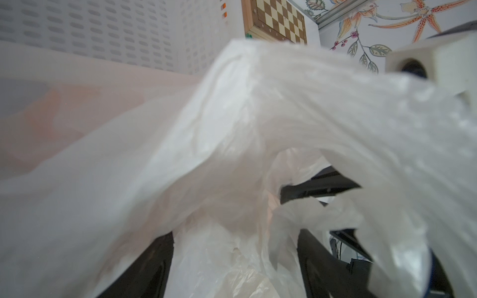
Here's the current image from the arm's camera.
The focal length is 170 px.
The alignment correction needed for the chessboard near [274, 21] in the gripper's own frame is 94 millimetres right and 154 millimetres up.
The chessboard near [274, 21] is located 441 millimetres from the end effector's fingertips.
